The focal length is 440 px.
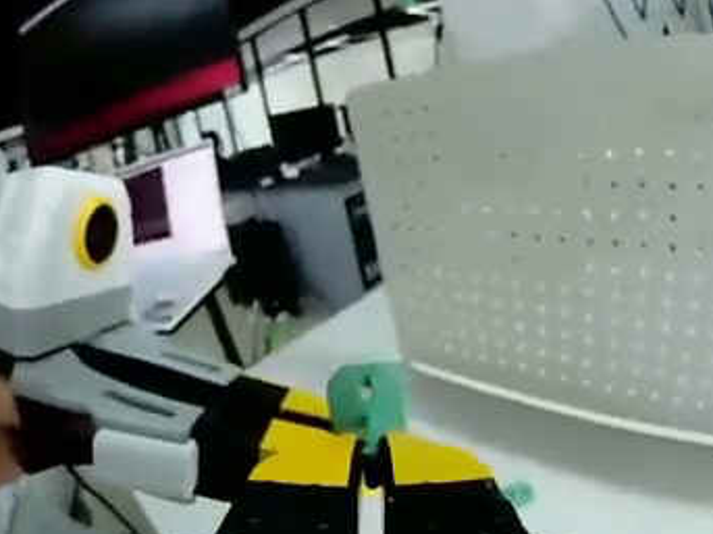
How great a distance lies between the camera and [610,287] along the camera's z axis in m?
0.349

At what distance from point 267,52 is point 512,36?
3563 mm

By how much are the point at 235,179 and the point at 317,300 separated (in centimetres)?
107.3

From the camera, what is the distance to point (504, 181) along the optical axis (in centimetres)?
38.9

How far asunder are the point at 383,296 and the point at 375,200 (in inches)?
13.72

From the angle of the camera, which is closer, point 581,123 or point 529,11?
point 581,123

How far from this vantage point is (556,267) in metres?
0.383

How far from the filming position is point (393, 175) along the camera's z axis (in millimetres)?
485

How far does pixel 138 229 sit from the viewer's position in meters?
0.900

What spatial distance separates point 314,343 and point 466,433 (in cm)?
33.6

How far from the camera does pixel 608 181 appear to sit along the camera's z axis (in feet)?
1.033

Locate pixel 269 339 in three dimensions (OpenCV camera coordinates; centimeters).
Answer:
(-53.0, 44.7, 263.2)

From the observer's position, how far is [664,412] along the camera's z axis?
0.343 metres

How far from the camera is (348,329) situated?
2.449ft

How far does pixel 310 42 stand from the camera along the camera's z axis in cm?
444.5

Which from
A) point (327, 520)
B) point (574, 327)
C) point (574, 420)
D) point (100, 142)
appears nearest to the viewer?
point (327, 520)

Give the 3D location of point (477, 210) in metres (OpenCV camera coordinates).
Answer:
(0.120, -0.055, 0.425)

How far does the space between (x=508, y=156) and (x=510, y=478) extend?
12.12 inches

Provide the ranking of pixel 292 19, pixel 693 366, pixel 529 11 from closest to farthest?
pixel 693 366 → pixel 529 11 → pixel 292 19

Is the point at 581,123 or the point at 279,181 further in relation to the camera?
the point at 279,181

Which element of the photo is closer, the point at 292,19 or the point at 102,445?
the point at 102,445

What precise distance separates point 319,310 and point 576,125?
105.00 inches

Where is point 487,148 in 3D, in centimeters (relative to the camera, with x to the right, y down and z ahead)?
(12.2, -10.9, 38.7)
